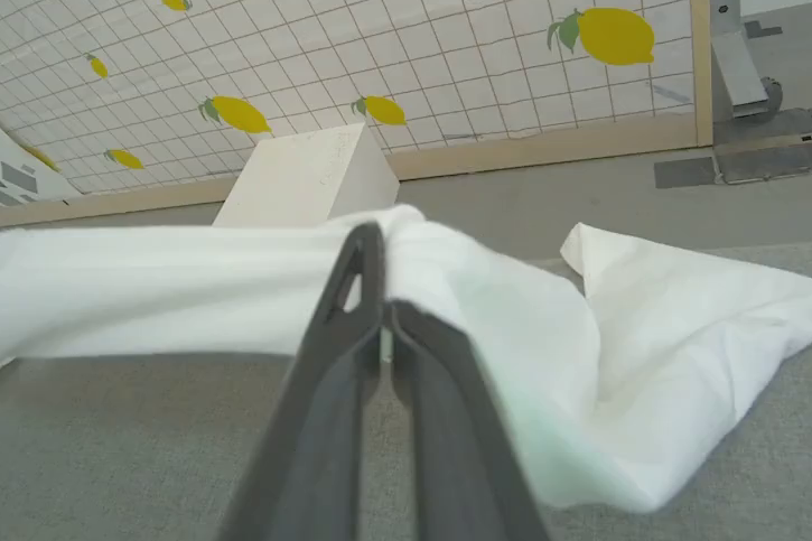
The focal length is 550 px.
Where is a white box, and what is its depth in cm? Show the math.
Pixel: (311, 177)
Endpoints: (232, 190), (390, 165)
Size in the image = √((390 - 232)² + (190 - 165)²) = 160 px
Real size ≈ 26.3 cm
Depth = focal length × real size / size in the image = 550 × 26.3 / 160 = 90.4 cm
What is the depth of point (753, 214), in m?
0.647
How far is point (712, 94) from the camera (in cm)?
71.5
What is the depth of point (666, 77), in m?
0.681
